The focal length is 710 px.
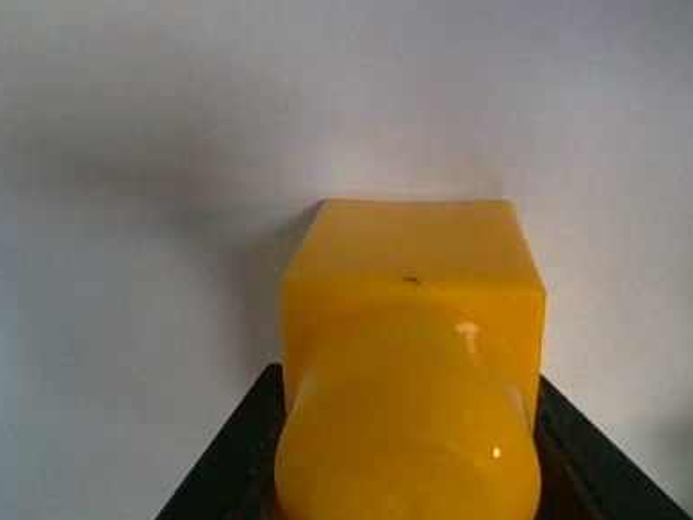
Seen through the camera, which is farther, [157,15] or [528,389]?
[157,15]

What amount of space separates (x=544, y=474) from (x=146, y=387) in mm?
82

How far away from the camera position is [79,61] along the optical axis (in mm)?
116

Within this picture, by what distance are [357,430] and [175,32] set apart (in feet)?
0.239

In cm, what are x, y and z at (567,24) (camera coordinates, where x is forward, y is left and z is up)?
(10.4, -3.2, 3.4)

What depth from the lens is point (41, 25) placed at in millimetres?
114

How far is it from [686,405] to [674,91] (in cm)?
5.4

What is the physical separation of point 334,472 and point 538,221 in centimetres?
6.2

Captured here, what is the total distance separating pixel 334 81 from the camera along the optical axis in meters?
0.111

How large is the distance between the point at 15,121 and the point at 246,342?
2.20 inches

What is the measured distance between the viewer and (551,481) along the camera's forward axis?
8.2cm

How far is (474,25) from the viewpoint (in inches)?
4.16

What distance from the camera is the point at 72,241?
0.128 meters

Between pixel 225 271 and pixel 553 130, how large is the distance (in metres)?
0.060

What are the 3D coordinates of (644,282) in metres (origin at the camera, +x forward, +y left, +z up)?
(0.117, -0.049, -0.004)

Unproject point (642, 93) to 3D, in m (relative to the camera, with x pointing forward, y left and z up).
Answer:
(0.106, -0.044, 0.025)

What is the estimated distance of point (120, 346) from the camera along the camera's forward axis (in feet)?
0.440

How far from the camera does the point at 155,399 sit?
0.137 m

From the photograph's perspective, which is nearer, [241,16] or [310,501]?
[310,501]

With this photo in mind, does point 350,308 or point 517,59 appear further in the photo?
point 517,59

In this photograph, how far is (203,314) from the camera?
12.9 centimetres
